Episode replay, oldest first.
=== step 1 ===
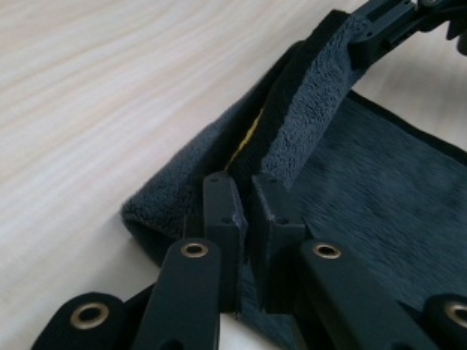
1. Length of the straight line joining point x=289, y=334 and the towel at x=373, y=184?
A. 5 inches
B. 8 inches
A
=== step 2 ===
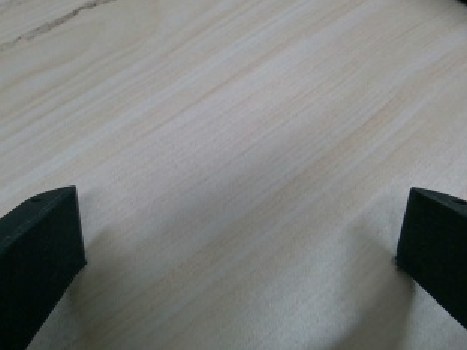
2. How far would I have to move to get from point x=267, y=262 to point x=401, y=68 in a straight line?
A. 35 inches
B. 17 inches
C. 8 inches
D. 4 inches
D
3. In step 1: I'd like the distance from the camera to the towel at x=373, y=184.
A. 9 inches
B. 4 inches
A
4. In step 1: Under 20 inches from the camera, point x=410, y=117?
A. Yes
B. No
A
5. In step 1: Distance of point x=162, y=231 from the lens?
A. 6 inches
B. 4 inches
A
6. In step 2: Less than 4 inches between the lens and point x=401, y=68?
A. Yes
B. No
B
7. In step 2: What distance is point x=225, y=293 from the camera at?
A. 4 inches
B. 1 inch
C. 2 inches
A
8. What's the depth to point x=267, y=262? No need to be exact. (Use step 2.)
4 inches.
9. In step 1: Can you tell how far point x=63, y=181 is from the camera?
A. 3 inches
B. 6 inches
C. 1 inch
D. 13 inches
B
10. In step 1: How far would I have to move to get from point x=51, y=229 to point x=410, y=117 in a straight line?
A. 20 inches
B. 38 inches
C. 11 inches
C
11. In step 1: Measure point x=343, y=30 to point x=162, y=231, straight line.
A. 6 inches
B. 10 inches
A
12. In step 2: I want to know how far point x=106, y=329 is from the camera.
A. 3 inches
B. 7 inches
A
